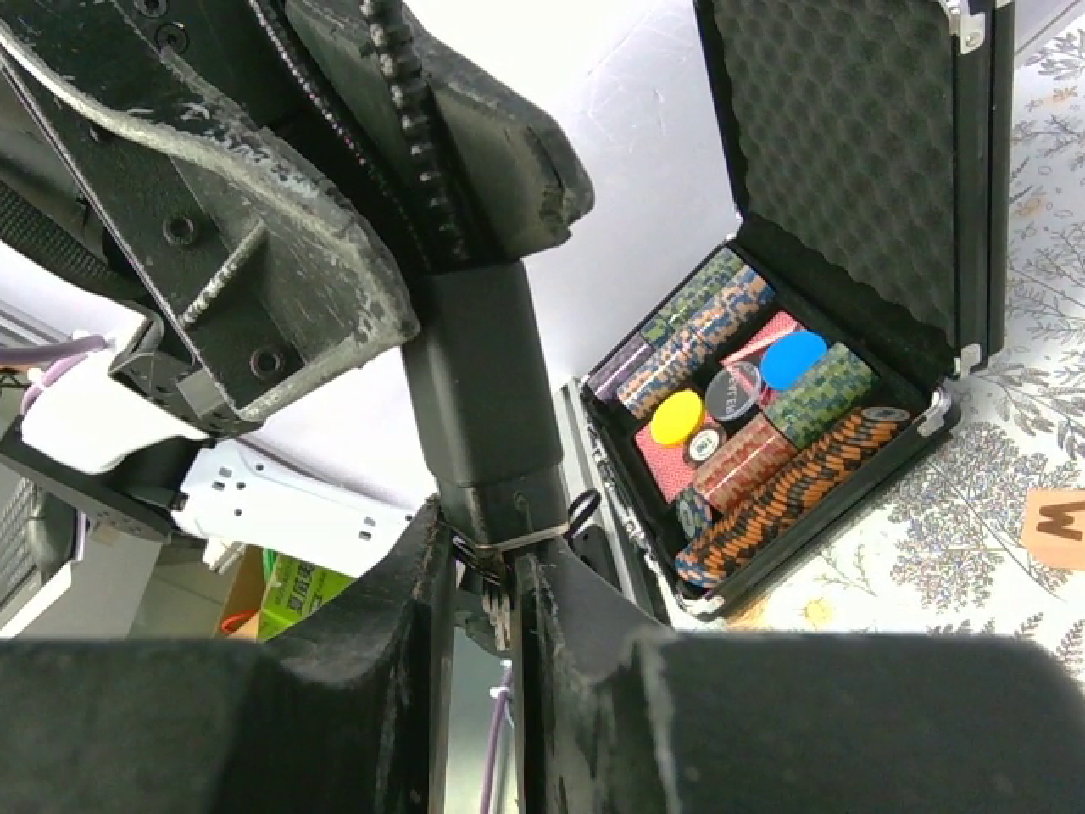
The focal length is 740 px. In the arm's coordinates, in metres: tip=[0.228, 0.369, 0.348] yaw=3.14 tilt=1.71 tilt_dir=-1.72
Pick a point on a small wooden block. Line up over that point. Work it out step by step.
Small wooden block: pixel (1070, 516)
Where the gripper would land: (482, 505)
Offset right in the image ≈ 0.076 m
Offset up in the image ≈ 0.132 m
Image right, in the arm's axes = (cos(yaw), sin(yaw)) = (cos(3.14), sin(3.14)) = (-1.000, 0.002)
Image up, in the arm's axes = (-sin(yaw), cos(yaw)) = (-0.002, -1.000)
Move = offset right × image right + offset up × image up = 0.076 × (-1.000, 0.002) + 0.132 × (-0.002, -1.000) = (-0.076, -0.132) m
Goal = tip + move = (0.228, 0.369) + (-0.076, -0.132) = (0.152, 0.237) m
Distance to move = √((-0.076)² + (-0.132)²) = 0.152 m
Lined up to begin with (within 0.02 m)? 0.152 ≥ 0.02, so no
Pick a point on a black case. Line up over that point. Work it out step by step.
Black case: pixel (862, 85)
Where the gripper would land: (482, 505)
Offset right in the image ≈ 0.138 m
Offset up in the image ≈ 0.326 m
Image right, in the arm's axes = (cos(yaw), sin(yaw)) = (cos(3.14), sin(3.14)) = (-1.000, 0.002)
Image up, in the arm's axes = (-sin(yaw), cos(yaw)) = (-0.002, -1.000)
Move = offset right × image right + offset up × image up = 0.138 × (-1.000, 0.002) + 0.326 × (-0.002, -1.000) = (-0.139, -0.326) m
Goal = tip + move = (0.228, 0.369) + (-0.139, -0.326) = (0.089, 0.043) m
Distance to move = √((-0.139)² + (-0.326)²) = 0.354 m
Lined up to begin with (within 0.02 m)? 0.354 ≥ 0.02, so no
